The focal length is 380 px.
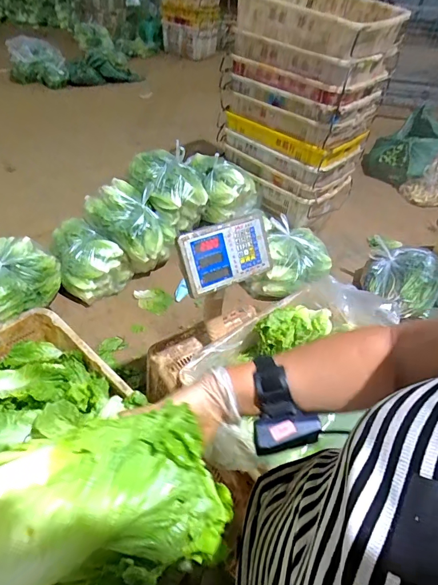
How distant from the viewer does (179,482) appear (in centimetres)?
29.3

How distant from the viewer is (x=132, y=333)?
5.531ft

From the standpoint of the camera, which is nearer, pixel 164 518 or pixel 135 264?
pixel 164 518

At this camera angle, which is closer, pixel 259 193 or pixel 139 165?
pixel 139 165

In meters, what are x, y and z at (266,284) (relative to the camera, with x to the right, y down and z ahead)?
(0.226, -0.037, 1.798)

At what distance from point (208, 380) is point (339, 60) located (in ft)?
4.93

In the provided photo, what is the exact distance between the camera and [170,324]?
1.71 m

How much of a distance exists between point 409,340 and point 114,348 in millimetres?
1354

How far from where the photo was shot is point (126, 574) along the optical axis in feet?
0.89

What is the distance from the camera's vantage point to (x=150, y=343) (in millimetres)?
1642

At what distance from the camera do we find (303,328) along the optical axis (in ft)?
2.76

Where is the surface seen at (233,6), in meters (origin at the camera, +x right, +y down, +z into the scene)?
(0.065, -1.282, 1.681)

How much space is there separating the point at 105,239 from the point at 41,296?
0.37 meters

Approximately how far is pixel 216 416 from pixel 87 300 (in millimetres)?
1431

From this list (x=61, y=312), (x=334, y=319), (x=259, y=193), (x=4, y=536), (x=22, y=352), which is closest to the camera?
(x=4, y=536)

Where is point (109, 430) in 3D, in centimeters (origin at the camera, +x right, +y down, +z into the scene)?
(-8.5, 10.8, 29.2)

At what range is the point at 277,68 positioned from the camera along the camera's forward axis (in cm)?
157.8

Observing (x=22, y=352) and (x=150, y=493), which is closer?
(x=150, y=493)

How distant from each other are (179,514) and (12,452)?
0.13m

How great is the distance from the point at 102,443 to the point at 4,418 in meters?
0.77

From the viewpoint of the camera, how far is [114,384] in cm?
111.6

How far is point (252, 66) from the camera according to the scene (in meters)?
1.65

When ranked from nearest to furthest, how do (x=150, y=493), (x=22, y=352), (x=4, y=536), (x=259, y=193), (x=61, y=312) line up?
(x=4, y=536)
(x=150, y=493)
(x=22, y=352)
(x=61, y=312)
(x=259, y=193)
